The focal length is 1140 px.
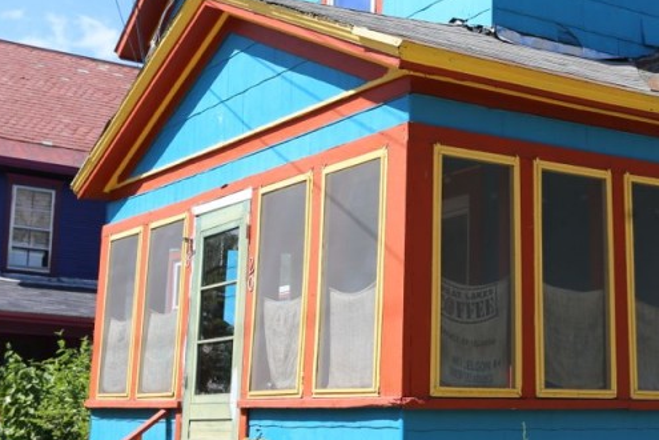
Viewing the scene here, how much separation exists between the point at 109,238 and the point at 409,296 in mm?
5355

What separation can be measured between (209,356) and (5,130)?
15.0m

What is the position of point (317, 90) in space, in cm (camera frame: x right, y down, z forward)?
(-9, -97, 849)

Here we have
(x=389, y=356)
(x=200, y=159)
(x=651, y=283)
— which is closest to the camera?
(x=389, y=356)

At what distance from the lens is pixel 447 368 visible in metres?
7.26

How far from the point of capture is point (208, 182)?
32.9 ft

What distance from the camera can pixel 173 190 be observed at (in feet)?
35.1

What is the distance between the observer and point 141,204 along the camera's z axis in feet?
37.2

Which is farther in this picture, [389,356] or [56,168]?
[56,168]

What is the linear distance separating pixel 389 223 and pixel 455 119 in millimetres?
845

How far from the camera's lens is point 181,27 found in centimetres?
1016

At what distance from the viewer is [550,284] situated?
791 cm

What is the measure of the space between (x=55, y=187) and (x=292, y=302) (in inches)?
613

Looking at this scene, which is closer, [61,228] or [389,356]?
[389,356]

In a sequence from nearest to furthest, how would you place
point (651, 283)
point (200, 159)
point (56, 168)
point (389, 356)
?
1. point (389, 356)
2. point (651, 283)
3. point (200, 159)
4. point (56, 168)

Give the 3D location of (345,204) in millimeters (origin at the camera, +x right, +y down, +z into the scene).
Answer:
(111, -107, 7952)

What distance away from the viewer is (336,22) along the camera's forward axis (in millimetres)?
7787

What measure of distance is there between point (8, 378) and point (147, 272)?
25.3 feet

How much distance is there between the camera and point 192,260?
32.6ft

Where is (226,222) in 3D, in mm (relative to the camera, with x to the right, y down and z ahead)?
(-853, 16, 9508)

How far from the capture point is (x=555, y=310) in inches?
311

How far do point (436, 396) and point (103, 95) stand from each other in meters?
20.7

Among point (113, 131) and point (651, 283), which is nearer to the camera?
point (651, 283)
